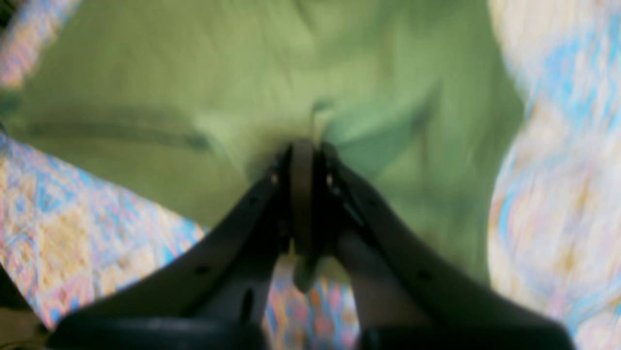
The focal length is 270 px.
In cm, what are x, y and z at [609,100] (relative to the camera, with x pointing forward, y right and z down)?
(18.5, 21.2, -5.3)

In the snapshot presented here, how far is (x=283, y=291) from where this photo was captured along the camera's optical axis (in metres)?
0.214

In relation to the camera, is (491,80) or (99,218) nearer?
(491,80)

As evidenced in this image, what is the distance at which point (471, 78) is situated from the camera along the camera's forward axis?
217 mm

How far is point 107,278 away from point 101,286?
1.1 centimetres

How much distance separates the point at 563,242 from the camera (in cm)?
17.0

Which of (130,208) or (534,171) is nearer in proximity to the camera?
(534,171)

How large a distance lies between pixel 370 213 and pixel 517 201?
0.545ft

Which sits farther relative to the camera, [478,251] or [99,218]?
[99,218]

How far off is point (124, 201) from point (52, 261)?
0.368ft

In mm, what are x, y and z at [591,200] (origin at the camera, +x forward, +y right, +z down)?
(172, 185, 16)

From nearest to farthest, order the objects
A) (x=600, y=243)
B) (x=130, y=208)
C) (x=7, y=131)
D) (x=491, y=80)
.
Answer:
(x=600, y=243), (x=491, y=80), (x=130, y=208), (x=7, y=131)

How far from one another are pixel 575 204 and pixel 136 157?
397mm

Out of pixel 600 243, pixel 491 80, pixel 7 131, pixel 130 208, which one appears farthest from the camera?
pixel 7 131

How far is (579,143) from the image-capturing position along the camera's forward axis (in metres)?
0.183

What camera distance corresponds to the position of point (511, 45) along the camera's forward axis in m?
0.216

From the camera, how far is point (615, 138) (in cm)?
17.7

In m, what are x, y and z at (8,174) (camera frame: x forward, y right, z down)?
(0.360, -0.417, -0.002)

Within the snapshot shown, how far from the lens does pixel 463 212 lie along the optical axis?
193mm

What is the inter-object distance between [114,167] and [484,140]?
1.227 feet

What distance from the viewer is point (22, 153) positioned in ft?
1.190

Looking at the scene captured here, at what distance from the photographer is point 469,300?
5.0 cm

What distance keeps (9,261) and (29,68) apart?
29.5 centimetres
